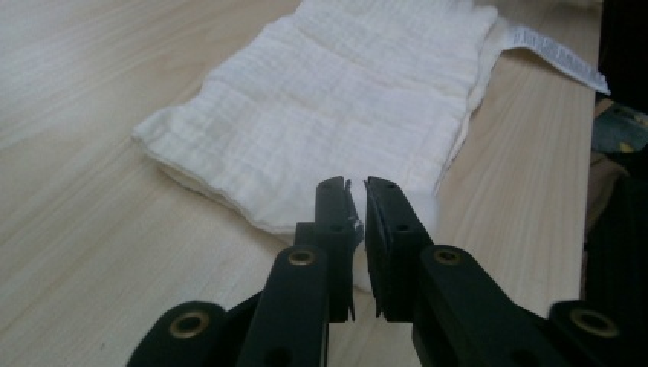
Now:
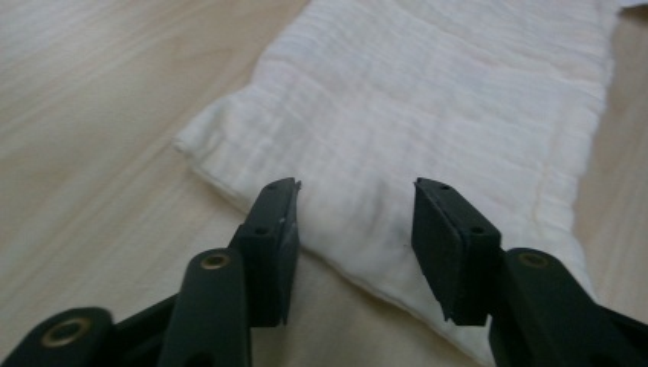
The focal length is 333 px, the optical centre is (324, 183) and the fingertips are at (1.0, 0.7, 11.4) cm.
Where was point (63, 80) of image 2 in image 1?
[78, 85]
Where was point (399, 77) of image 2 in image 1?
[311, 91]
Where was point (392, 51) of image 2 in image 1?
[308, 75]
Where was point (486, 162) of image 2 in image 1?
[373, 151]
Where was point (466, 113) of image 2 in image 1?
[361, 120]
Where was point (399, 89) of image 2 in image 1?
[309, 100]
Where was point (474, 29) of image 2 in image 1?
[377, 62]
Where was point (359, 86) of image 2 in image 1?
[278, 97]
